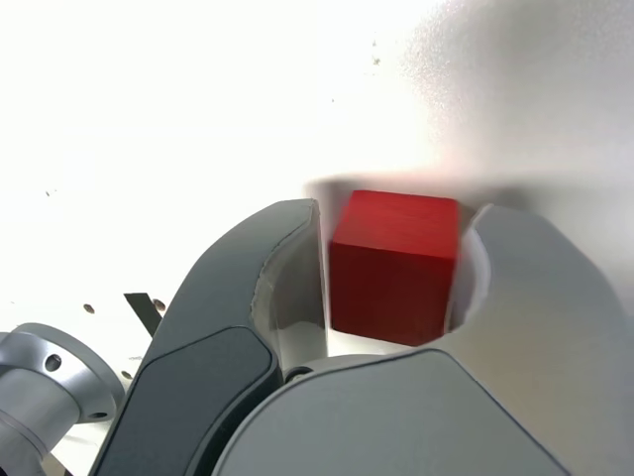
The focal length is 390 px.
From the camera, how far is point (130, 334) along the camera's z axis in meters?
0.26

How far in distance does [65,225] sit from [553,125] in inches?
9.57

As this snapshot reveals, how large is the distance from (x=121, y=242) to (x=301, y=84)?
140 millimetres

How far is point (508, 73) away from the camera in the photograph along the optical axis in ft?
0.39

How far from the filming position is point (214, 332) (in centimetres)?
7.4

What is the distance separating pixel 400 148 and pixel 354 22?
0.04 m

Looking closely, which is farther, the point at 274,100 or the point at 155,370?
the point at 274,100

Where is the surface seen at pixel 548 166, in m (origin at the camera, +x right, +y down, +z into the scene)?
(0.079, -0.024, 0.130)

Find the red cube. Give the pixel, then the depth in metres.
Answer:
[396,262], 0.116 metres

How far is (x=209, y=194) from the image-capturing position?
17.9 centimetres

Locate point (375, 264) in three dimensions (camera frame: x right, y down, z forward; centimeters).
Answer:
(1.9, 0.8, 11.8)

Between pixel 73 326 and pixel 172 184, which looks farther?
pixel 73 326

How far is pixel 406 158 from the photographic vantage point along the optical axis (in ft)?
0.47

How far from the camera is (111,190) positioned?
0.20m

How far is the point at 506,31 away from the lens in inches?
4.47

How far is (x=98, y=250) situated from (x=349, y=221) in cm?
16.8

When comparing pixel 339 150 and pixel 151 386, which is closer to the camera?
pixel 151 386

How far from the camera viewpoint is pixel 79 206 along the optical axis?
0.688 ft
